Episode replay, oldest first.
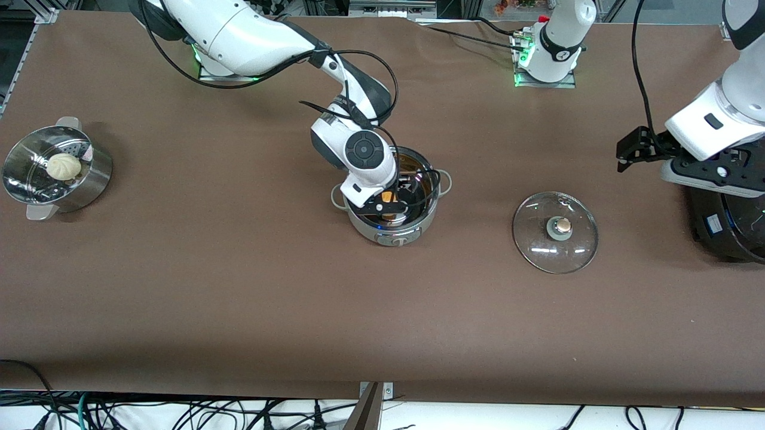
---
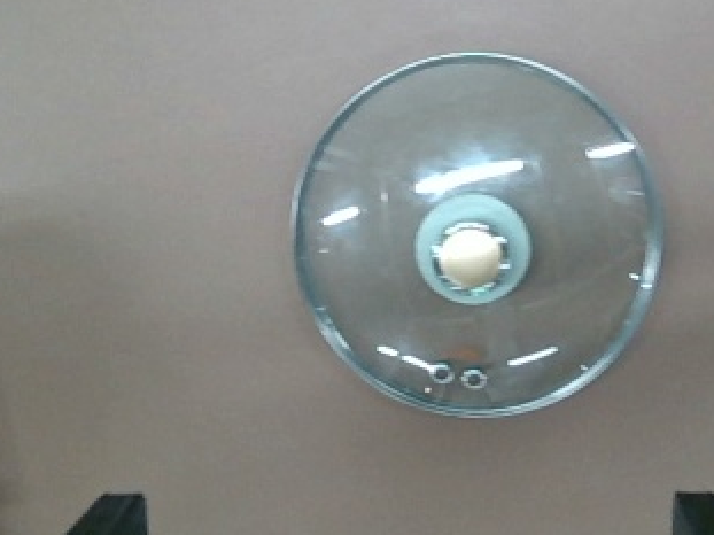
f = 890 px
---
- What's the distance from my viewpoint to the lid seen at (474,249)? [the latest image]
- about 520 mm
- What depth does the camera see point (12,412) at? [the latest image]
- about 661 mm
